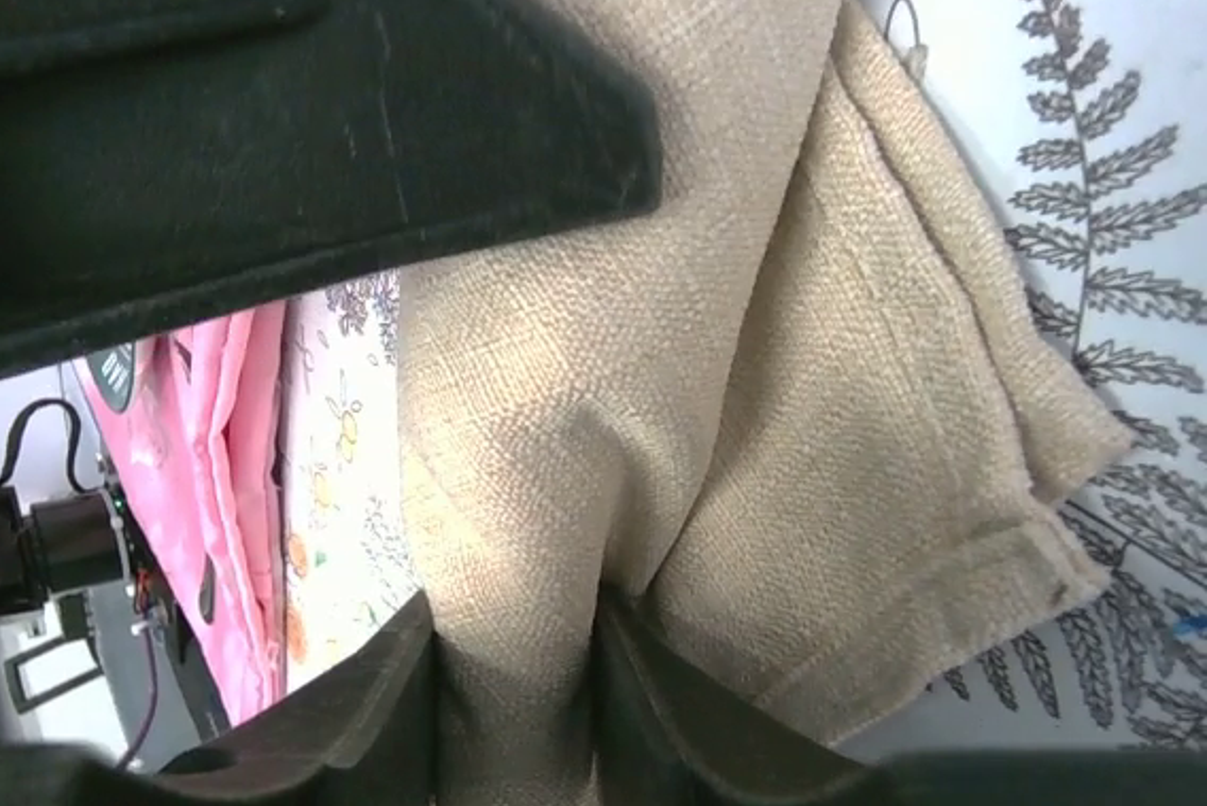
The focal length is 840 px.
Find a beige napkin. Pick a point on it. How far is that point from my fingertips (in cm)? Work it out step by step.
Where the fingertips would meet: pixel (520, 604), depth ≈ 14.9 cm
Beige napkin: pixel (774, 407), depth ≈ 11.1 cm
Forward = object depth − fingertip depth = 11.1 − 14.9 = -3.8 cm
Right of the fingertips ≈ 3.4 cm
Down from the fingertips ≈ -3.1 cm
Straight-line distance = √(forward² + right² + down²) = √((-3.8)² + 3.4² + (-3.1)²) = 6.0 cm
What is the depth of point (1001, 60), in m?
0.085
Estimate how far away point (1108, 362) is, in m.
0.082
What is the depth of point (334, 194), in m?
0.079
